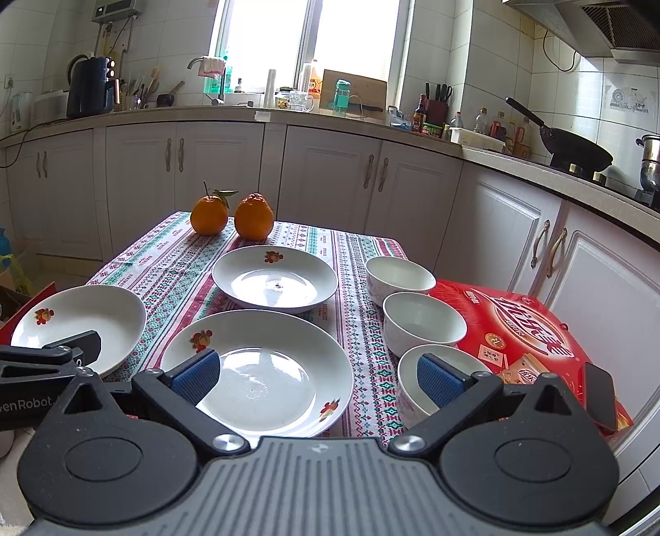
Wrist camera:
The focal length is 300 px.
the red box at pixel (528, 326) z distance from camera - 48.6 centimetres.
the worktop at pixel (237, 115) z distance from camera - 102.3 centimetres.
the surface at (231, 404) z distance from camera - 26.2 centimetres.
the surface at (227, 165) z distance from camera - 114.2 centimetres.
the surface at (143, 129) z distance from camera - 102.1 centimetres.
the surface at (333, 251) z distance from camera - 62.6 centimetres.
